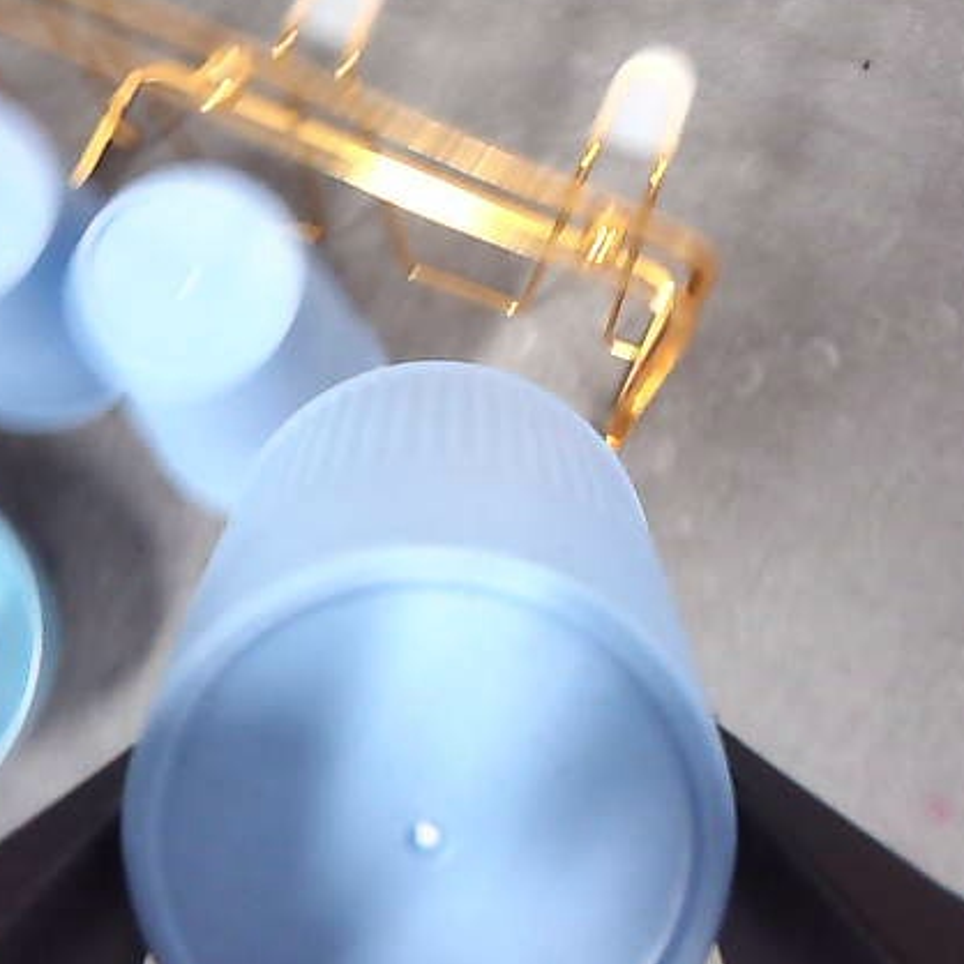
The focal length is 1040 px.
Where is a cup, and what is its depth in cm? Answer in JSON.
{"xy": [432, 822], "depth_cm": 9.3}
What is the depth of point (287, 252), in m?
0.248
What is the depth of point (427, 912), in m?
0.095
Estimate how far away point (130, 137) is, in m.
0.405
